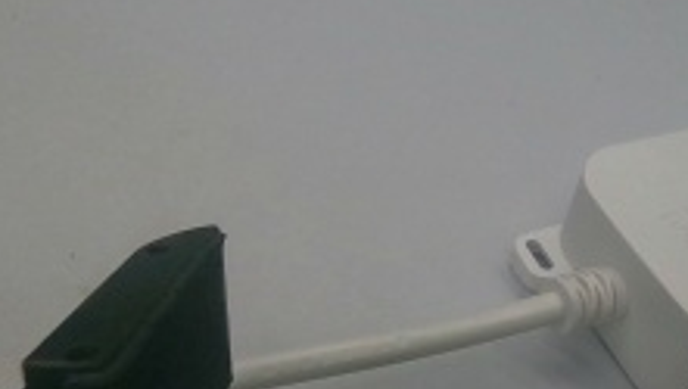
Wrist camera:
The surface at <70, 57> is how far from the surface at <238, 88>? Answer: 6.9 cm
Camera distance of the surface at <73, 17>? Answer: Close to 28.3 cm.
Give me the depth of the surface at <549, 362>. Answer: I'd say 15.5 cm.
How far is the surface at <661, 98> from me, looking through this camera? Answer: Maybe 23.4 cm.
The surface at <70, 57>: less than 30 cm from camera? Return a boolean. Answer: true
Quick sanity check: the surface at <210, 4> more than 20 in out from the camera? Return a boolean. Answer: false
